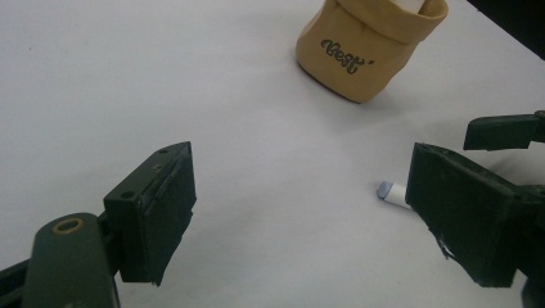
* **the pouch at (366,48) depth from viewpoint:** 0.19m
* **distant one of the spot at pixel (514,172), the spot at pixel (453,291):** The spot at pixel (514,172)
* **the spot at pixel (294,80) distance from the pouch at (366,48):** 0.06m
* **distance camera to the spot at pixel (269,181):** 0.16m
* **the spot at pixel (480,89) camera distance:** 0.31m
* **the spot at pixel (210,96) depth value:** 0.19m
